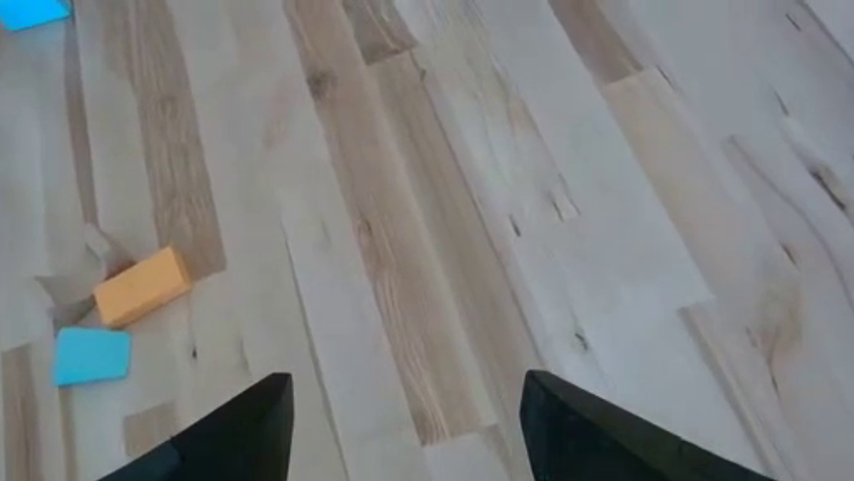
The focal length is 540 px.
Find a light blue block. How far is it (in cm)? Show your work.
Location: (90, 349)
Edges: (91, 329), (91, 381)
Size in the image = 381 - 329 = 52 px
Real size ≈ 3.3 cm
Distance from the camera = focal length × real size / size in the image = 540 × 3.3 / 52 = 34.3 cm
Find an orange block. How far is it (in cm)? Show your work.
Location: (142, 289)
Edges: (100, 311), (184, 265)
Size in the image = √((184 - 100)² + (311 - 265)²) = 96 px
Real size ≈ 6.4 cm
Distance from the camera = focal length × real size / size in the image = 540 × 6.4 / 96 = 36.0 cm
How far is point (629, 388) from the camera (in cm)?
28.4
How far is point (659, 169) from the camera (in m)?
0.316
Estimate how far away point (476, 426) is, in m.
0.295
